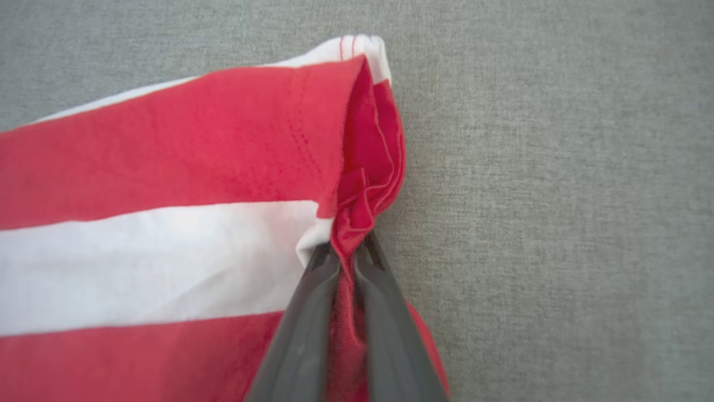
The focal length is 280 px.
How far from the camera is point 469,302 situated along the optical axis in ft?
0.299

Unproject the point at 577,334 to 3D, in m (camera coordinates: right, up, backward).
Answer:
(0.074, -0.038, -0.088)

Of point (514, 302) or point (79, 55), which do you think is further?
point (79, 55)

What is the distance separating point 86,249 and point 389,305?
122 mm

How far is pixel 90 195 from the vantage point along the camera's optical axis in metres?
0.103

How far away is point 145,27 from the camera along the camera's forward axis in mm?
117

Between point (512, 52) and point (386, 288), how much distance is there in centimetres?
10.0

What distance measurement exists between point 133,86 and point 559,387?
0.200 m

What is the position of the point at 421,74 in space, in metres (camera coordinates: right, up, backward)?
(0.025, 0.055, -0.101)

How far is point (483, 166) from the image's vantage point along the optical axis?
95 millimetres

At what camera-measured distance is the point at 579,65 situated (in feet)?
0.319

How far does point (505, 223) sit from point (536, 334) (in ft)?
0.126

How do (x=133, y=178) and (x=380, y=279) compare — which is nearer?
(x=380, y=279)

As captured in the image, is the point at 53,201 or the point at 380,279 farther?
the point at 53,201

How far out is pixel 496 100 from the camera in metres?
0.098

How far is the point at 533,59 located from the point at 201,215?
138 mm

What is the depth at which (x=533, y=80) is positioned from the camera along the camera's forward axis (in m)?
0.098

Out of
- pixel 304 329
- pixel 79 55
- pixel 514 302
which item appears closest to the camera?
pixel 304 329

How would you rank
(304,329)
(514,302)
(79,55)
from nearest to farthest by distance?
(304,329) → (514,302) → (79,55)

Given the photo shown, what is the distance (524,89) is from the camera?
3.84 inches

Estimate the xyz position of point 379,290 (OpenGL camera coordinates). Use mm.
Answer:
(6, -18, -72)

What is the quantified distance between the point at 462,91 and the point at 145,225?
0.131 m

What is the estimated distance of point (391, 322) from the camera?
0.210ft
